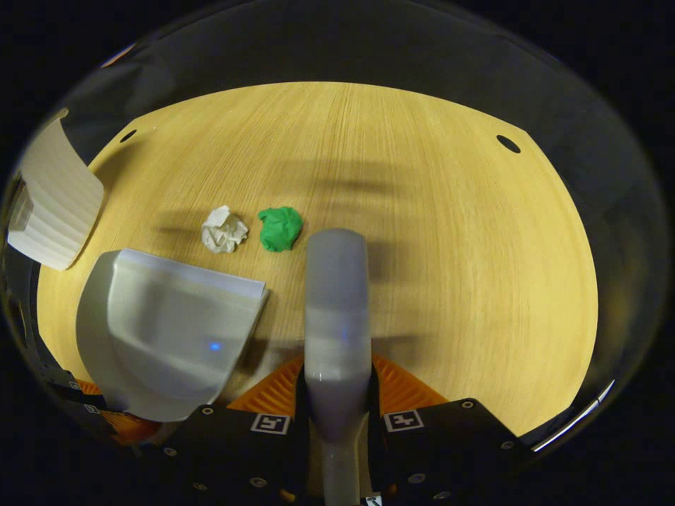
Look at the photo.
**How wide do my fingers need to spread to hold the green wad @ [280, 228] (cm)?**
Roughly 3.3 centimetres

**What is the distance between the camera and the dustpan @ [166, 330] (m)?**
Roughly 0.154 metres

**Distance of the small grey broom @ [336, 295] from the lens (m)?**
Roughly 0.114 metres

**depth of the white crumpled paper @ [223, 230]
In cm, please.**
Roughly 16.7 centimetres

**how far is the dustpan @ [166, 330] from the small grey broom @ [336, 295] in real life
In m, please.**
Roughly 0.163 metres

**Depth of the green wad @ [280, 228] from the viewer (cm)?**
Roughly 16.8 centimetres

